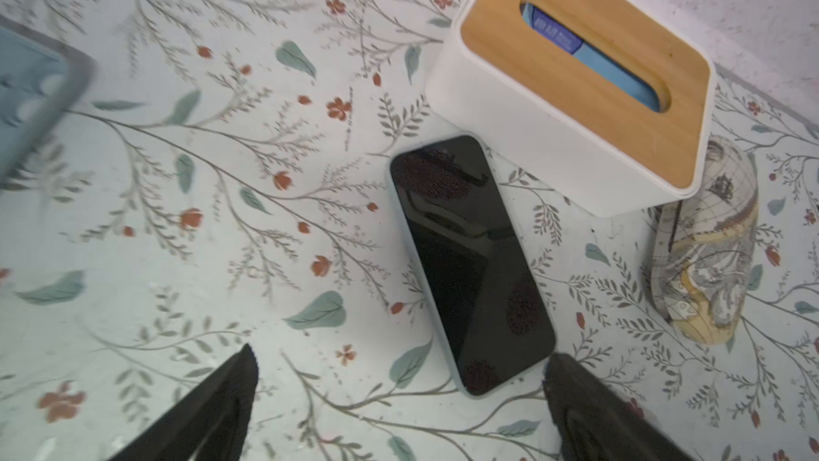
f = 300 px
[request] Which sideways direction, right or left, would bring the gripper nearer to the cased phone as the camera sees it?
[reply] right
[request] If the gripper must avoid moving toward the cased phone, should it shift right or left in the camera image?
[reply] left
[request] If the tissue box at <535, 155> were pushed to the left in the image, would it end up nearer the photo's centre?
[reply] yes
